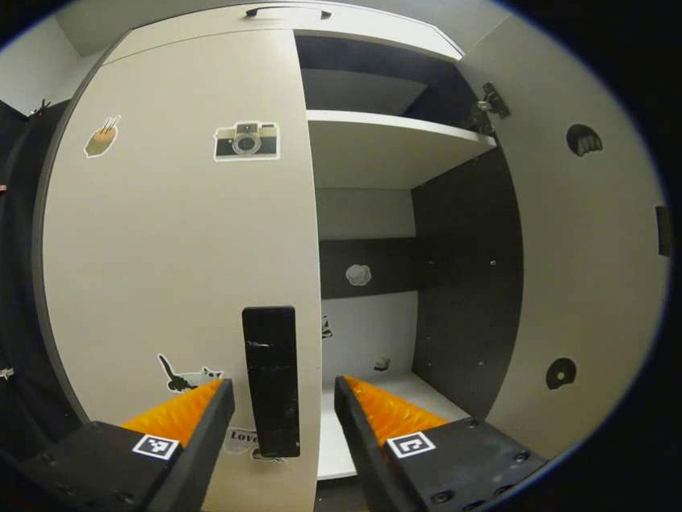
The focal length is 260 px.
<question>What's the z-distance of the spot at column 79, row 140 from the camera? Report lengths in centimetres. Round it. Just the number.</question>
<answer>13</answer>
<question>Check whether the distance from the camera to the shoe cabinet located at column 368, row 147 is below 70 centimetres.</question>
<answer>Yep.</answer>
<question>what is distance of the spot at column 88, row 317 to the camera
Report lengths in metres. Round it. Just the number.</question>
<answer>0.13</answer>
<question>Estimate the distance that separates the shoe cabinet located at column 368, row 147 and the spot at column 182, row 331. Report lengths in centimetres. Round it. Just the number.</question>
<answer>31</answer>
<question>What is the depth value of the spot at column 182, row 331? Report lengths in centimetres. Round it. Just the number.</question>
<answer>15</answer>
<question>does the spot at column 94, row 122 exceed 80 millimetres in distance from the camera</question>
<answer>Yep.</answer>
